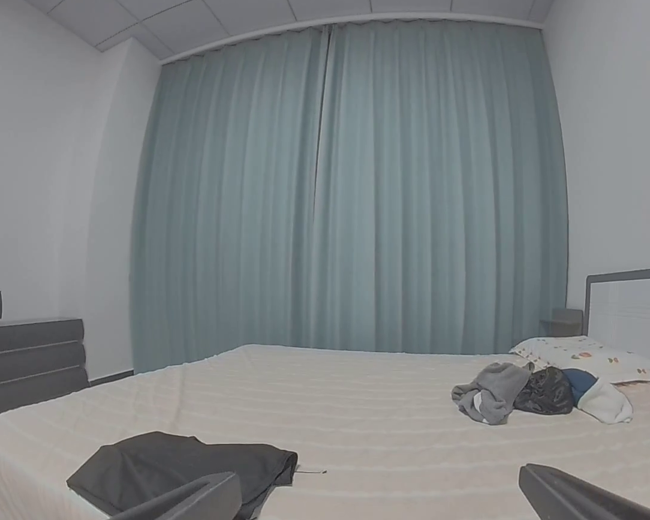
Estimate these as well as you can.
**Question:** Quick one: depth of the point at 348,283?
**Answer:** 1.96 m

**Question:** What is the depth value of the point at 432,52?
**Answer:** 2.05 m

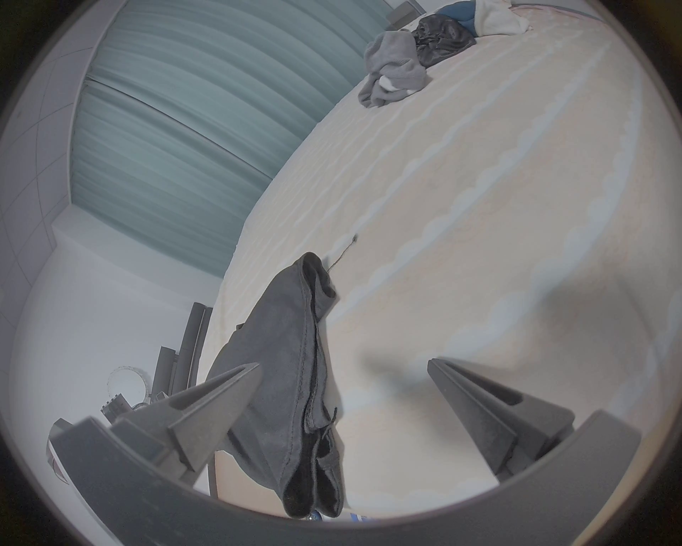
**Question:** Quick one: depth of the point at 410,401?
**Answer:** 0.09 m

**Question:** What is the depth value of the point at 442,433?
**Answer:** 0.07 m

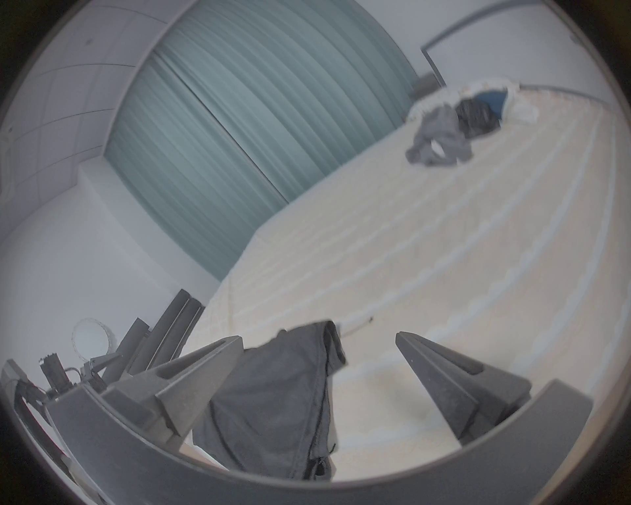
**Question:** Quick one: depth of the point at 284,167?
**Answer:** 1.42 m

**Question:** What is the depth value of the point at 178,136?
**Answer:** 1.21 m

